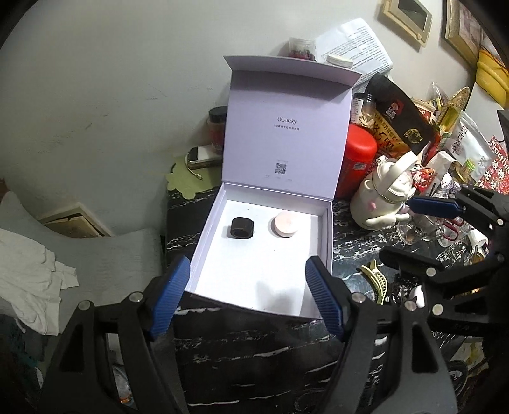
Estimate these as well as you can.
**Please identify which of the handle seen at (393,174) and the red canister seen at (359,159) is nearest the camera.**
The handle, by the look of it.

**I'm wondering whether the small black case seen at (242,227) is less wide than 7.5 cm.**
yep

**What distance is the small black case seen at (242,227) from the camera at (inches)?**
Estimated at 14.0 in.

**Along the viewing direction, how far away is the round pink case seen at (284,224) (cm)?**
The depth is 37.5 cm.

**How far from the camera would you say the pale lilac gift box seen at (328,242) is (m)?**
Somewhere near 0.334 m.

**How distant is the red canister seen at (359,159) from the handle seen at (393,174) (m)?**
It's about 0.097 m.

